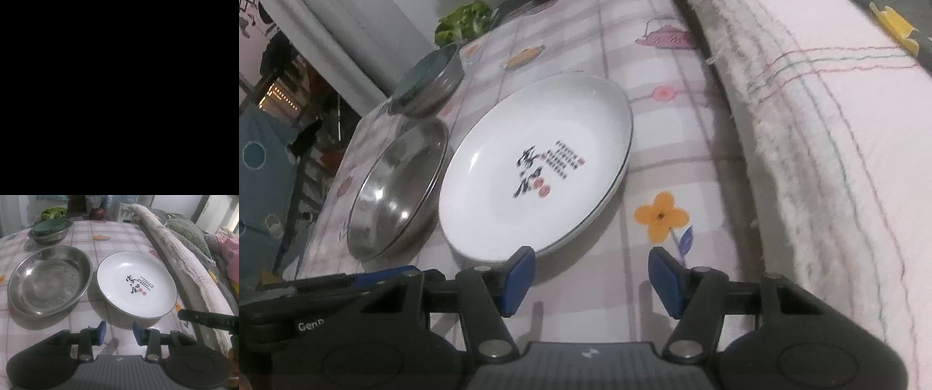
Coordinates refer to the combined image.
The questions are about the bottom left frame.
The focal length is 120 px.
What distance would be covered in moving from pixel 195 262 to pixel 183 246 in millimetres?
90

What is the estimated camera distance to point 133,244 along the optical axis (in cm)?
38.6

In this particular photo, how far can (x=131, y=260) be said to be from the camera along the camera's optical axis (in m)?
0.295

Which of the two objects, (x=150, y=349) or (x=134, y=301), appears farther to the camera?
(x=134, y=301)

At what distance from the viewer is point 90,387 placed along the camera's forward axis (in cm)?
3.6

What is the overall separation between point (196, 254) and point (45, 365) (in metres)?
0.555

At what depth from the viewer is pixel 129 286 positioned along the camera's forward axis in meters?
0.255

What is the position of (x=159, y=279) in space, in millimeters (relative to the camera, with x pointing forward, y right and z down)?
(284, 102, -34)

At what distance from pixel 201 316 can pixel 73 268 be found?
27.1cm

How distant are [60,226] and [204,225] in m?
2.818

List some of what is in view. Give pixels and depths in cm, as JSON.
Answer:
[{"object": "wide steel dish", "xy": [49, 280], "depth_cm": 22.5}, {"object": "small steel bowl", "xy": [52, 239], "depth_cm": 28.6}, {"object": "rolled quilt", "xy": [180, 260], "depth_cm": 33.8}]

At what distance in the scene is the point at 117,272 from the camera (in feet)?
0.874

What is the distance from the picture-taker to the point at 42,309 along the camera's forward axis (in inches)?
7.20

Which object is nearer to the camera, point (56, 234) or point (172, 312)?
point (172, 312)

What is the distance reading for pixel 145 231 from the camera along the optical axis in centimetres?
51.9

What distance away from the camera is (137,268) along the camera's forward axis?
0.972 ft

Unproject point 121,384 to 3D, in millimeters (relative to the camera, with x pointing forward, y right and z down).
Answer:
(39, 1, 40)

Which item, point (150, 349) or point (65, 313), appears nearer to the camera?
point (150, 349)
